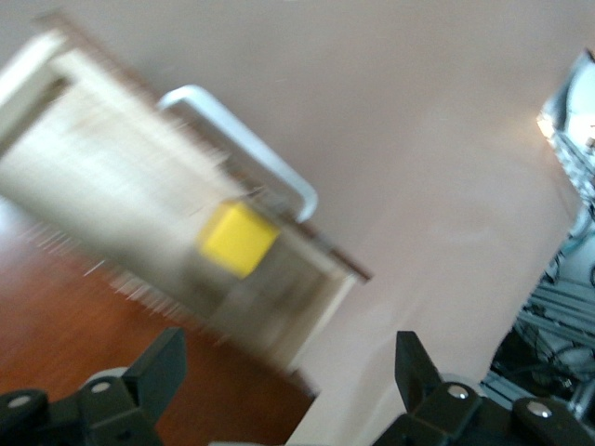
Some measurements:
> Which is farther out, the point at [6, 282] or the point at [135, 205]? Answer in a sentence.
Between the point at [6, 282] and the point at [135, 205], the object deeper in the scene is the point at [135, 205].
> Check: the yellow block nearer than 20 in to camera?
yes
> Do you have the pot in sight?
no
